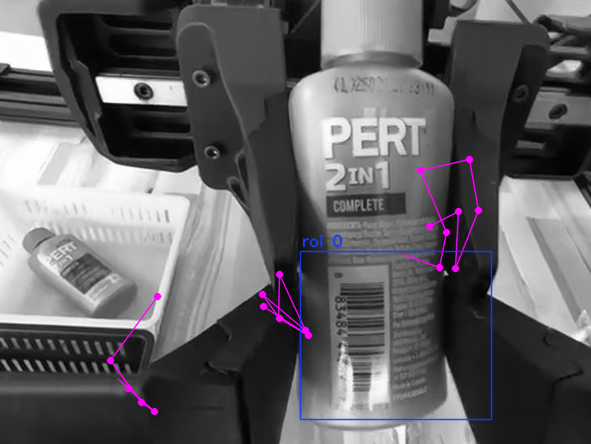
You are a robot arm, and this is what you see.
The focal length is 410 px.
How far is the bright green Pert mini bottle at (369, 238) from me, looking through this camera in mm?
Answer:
81 millimetres
